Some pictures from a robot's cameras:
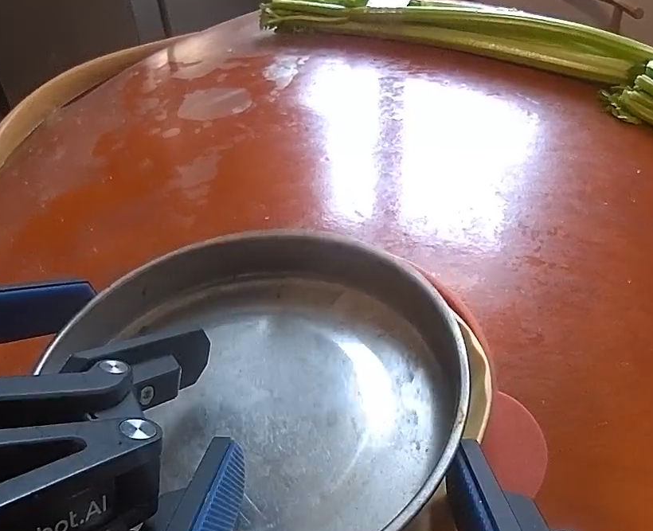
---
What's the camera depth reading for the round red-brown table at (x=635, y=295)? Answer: 21.8 cm
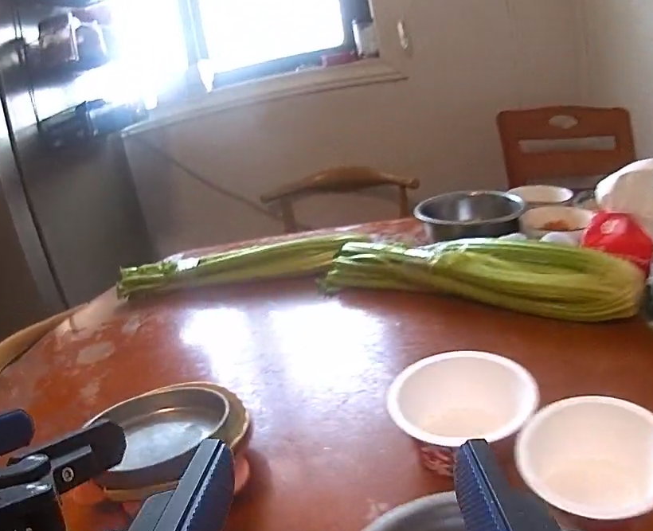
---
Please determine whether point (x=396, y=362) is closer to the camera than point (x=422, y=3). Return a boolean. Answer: true
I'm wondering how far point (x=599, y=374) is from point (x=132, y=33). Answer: 160.0 cm
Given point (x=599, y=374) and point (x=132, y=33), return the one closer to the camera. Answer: point (x=599, y=374)
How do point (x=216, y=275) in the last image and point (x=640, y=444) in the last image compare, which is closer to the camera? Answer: point (x=640, y=444) in the last image
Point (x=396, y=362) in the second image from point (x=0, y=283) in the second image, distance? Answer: 97.9 cm
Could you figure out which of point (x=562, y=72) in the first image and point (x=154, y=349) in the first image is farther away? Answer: point (x=562, y=72) in the first image
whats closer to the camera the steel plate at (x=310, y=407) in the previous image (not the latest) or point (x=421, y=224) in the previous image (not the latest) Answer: the steel plate at (x=310, y=407) in the previous image (not the latest)
